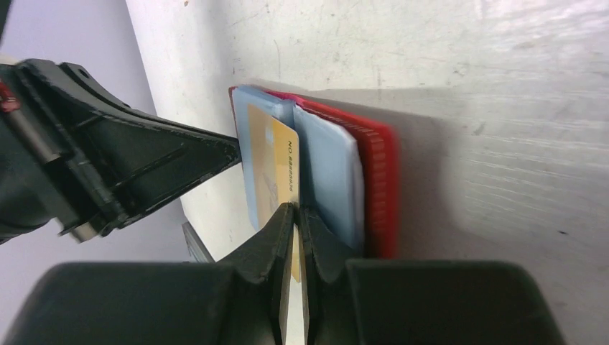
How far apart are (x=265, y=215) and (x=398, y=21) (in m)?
0.127

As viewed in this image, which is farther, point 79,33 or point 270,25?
point 79,33

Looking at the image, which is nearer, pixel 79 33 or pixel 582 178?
pixel 582 178

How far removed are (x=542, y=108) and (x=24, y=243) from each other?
31.70 inches

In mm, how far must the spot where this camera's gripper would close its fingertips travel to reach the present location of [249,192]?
63

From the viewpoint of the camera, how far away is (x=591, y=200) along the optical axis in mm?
63

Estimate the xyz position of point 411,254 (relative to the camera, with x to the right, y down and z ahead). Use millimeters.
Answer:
(39, 30, 112)

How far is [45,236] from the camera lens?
0.610 metres

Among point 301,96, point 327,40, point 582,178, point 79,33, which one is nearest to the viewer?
point 582,178

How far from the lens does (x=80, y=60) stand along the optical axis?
0.578m

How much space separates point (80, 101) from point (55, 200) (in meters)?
0.054

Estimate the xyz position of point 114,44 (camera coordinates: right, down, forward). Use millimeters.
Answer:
(-365, -247, 599)

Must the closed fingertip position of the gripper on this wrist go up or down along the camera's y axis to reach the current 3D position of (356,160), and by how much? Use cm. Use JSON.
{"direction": "up", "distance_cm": 2.2}

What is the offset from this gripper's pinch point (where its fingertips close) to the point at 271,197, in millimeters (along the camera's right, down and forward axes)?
(-14, -5, 19)

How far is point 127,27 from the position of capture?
23.76 inches

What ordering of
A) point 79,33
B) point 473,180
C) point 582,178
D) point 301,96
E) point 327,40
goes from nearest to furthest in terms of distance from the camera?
point 582,178, point 473,180, point 327,40, point 301,96, point 79,33

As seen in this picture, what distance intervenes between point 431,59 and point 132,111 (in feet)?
0.593

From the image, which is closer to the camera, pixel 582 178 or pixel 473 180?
pixel 582 178

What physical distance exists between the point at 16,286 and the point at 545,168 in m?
0.843

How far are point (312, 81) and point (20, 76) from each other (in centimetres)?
15.0

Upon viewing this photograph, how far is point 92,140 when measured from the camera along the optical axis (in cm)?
17.9

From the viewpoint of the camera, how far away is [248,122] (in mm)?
176

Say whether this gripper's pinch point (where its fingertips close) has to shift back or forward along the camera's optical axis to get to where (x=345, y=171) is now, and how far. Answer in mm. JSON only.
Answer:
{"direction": "back", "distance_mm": 44}

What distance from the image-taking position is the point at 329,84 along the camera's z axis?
125 millimetres

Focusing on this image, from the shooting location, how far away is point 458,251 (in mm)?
94

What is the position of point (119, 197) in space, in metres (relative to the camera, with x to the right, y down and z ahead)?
(-0.108, 0.015, 0.183)

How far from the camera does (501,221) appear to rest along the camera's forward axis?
80mm
